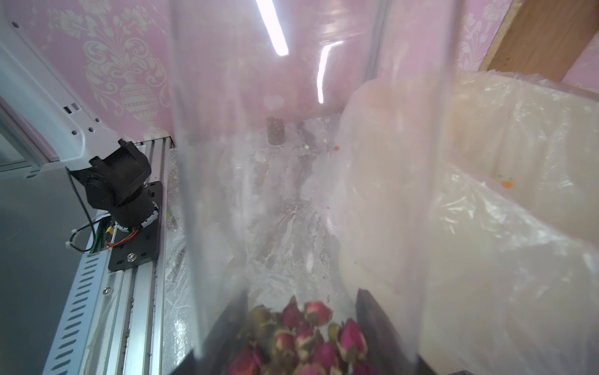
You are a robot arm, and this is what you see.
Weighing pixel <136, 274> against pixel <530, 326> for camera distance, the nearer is pixel <530, 326>.
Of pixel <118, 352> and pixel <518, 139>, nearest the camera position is pixel <518, 139>.
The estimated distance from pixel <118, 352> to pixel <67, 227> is 11.0 inches.
